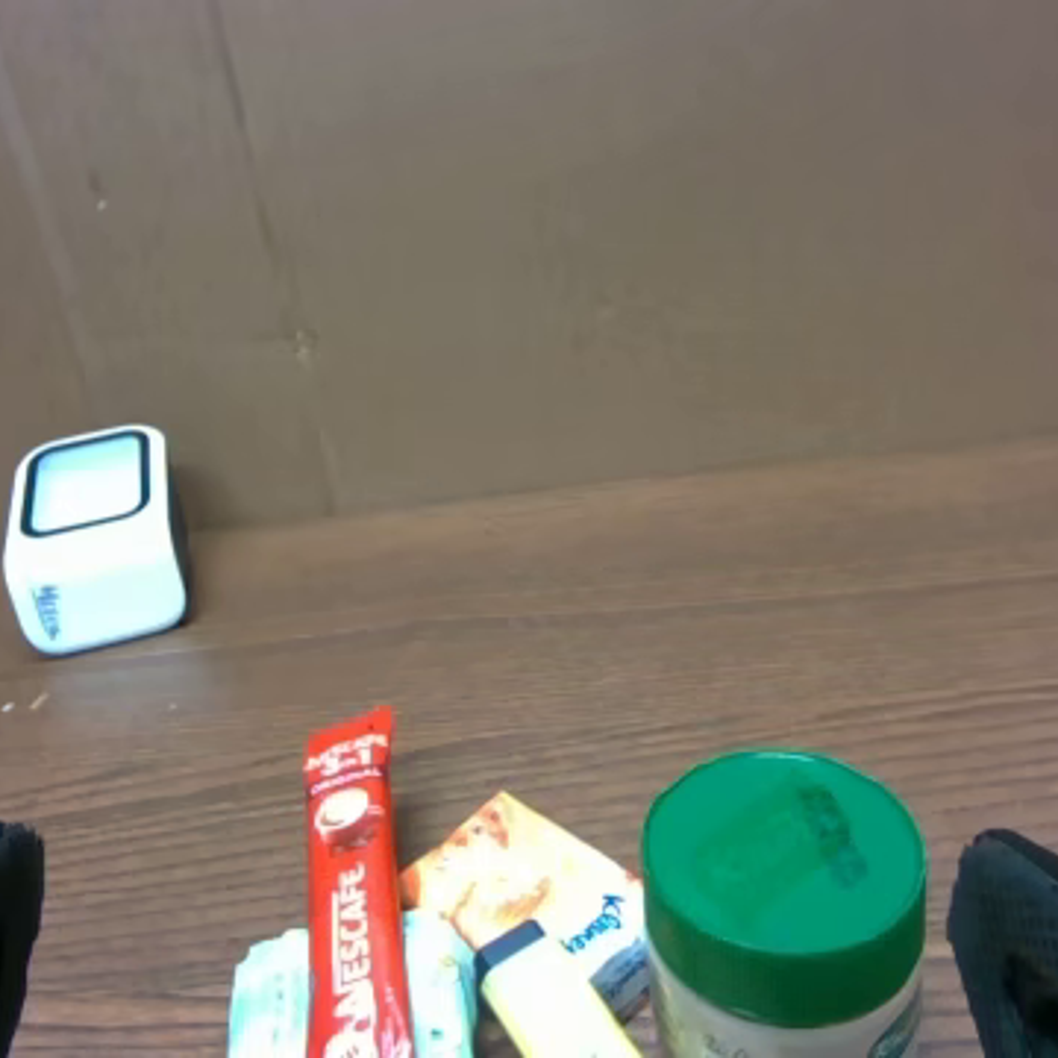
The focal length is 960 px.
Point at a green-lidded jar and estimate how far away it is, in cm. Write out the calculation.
Location: (780, 841)
Opposite edges: (648, 903), (924, 903)
Apparent size = 924 − 648 = 276 px
Actual size ≈ 5.8 cm
Depth = focal length × actual size / apparent size = 960 × 5.8 / 276 = 20.2 cm
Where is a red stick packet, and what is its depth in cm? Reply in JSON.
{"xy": [362, 994], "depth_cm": 25.2}
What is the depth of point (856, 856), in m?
0.213
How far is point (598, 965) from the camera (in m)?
0.270
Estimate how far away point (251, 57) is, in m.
0.531
